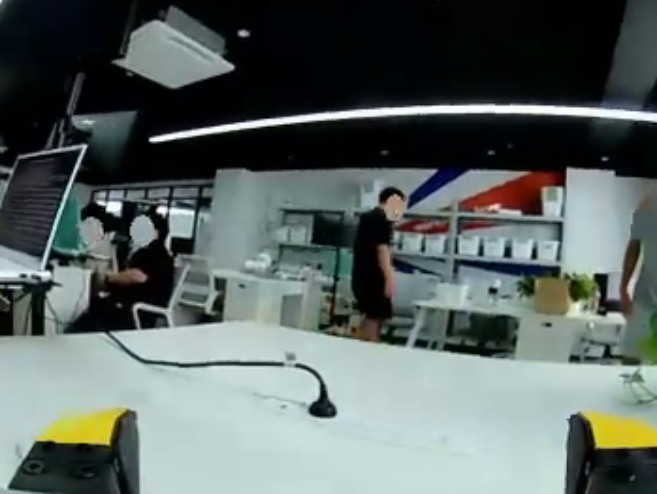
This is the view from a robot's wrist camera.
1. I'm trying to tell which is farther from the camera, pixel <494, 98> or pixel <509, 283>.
pixel <494, 98>
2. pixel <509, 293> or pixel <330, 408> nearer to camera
pixel <330, 408>
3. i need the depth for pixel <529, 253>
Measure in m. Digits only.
4.42
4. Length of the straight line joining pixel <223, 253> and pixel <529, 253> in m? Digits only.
4.11
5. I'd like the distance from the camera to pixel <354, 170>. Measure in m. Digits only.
5.56
